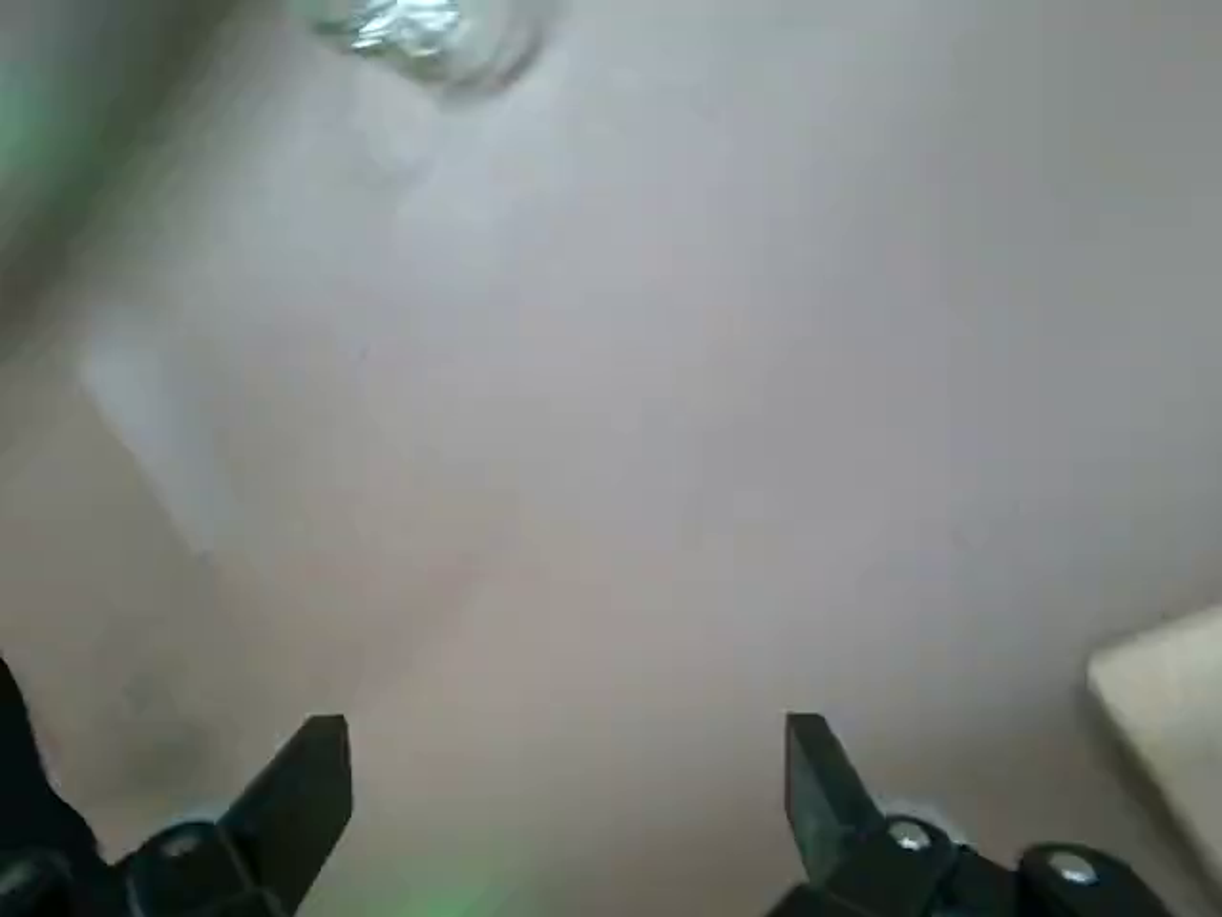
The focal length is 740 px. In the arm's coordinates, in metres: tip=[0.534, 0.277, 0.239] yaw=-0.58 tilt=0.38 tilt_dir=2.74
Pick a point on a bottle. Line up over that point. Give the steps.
Bottle: at (424, 29)
Where the gripper would land: (769, 488)
Error right in the picture ≈ -0.188 m
Error up in the picture ≈ 0.239 m
Picture right, in the arm's axes = (cos(yaw), sin(yaw)) = (cos(-0.58), sin(-0.58)) = (0.836, -0.548)
Picture up, in the arm's axes = (-sin(yaw), cos(yaw)) = (0.548, 0.836)
Move = error right * picture right + error up * picture up = -0.188 * (0.836, -0.548) + 0.239 * (0.548, 0.836) = (-0.026, 0.303) m
New position = tip + move = (0.534, 0.277) + (-0.026, 0.303) = (0.508, 0.580) m
Length of the move = sqrt((-0.026)^2 + 0.303^2) = 0.304 m
Lined up before the move (within 0.02 m)? 0.304 >= 0.02, so no
